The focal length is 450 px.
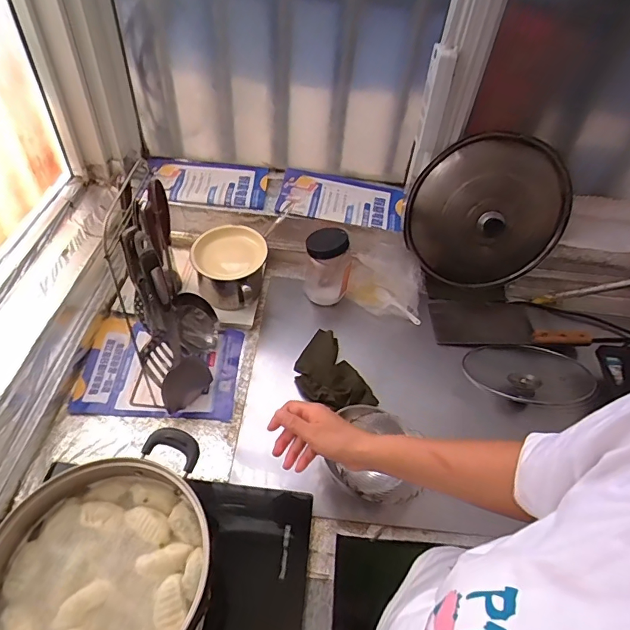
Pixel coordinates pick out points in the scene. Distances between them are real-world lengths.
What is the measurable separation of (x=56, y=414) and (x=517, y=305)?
95.2 cm

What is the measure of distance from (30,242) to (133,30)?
461mm

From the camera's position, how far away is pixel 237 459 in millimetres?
743

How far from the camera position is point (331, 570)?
642 millimetres

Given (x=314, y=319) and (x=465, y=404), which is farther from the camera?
(x=314, y=319)

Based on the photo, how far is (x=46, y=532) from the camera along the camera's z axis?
534 mm

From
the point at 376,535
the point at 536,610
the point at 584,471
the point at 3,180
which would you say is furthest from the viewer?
the point at 3,180

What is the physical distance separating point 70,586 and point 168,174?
0.83 m

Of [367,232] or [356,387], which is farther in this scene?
[367,232]

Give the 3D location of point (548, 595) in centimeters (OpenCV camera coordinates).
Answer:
(13.6, 16.3, 26.2)

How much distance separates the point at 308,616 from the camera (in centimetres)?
60.8

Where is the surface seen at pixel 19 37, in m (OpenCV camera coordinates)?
(-0.499, -0.467, 0.757)

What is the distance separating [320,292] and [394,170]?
33.0 cm

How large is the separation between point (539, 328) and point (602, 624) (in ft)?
2.70

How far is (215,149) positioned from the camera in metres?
1.08

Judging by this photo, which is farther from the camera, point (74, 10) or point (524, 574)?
point (74, 10)

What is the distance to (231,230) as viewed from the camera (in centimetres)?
92.7

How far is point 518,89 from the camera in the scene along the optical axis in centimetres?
98.1

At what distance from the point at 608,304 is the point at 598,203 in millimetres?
231

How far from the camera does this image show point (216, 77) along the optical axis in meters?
0.93

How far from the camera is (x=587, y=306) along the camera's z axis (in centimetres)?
102.1

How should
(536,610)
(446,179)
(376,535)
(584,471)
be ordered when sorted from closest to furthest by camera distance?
(536,610) < (584,471) < (376,535) < (446,179)

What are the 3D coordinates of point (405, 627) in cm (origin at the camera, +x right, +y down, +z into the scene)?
(9.4, 32.4, 46.5)
